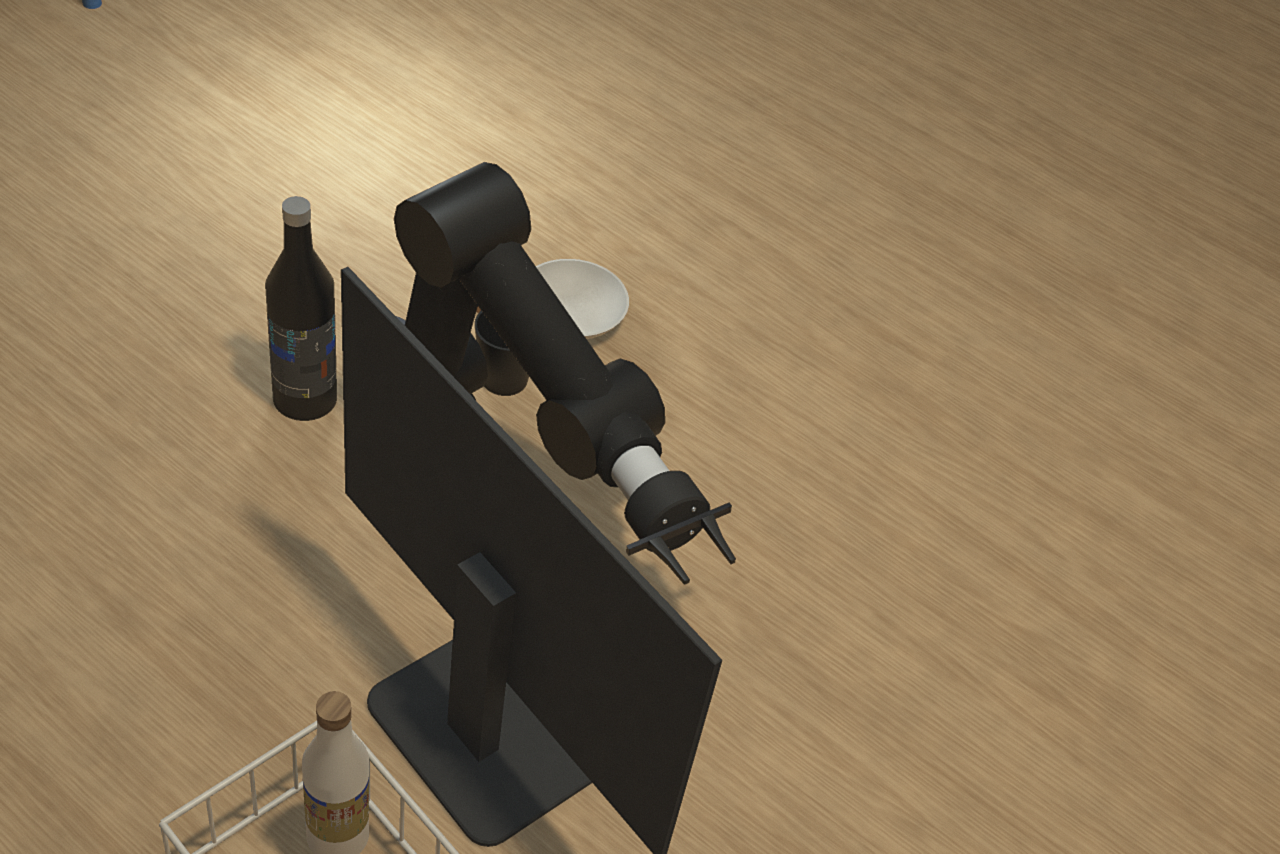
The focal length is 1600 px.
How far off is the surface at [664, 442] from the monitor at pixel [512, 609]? roughly 54 centimetres
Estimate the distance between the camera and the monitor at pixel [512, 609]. roughly 144 centimetres
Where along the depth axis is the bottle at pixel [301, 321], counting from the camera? roughly 178 centimetres
